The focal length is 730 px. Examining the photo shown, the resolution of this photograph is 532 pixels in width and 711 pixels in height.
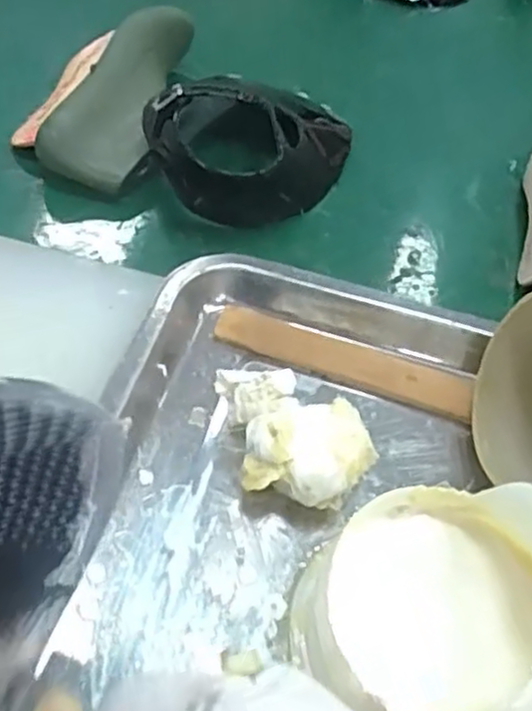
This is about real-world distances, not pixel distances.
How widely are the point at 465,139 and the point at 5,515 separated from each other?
1.581 ft

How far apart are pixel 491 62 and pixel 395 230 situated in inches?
9.37

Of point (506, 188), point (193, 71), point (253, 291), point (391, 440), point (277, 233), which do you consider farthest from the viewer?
point (193, 71)

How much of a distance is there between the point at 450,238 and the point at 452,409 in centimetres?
19.9

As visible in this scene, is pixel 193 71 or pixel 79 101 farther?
pixel 193 71

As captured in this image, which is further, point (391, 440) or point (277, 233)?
point (277, 233)

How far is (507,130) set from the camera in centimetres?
58.5

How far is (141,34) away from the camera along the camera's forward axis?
52.5cm

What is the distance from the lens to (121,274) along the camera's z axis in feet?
1.338

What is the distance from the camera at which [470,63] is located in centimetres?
64.0

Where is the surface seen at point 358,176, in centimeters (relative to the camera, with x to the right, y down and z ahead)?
(6.8, -13.4, 53.6)

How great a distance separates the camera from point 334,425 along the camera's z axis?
12.81 inches

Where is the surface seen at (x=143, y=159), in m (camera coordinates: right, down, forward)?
(-0.087, -0.140, 0.508)

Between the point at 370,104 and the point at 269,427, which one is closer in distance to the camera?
the point at 269,427

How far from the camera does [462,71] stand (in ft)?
2.077

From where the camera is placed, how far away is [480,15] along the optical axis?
688 millimetres

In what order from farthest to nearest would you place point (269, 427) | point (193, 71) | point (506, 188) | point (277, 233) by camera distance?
point (193, 71), point (506, 188), point (277, 233), point (269, 427)

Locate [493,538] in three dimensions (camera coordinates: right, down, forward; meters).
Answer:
(0.085, 0.068, 0.283)

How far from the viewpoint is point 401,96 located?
60.3 cm

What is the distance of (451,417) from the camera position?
1.198 ft

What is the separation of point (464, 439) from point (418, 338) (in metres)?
0.056

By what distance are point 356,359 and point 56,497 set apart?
19.8 centimetres

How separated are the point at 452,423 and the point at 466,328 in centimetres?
5.1
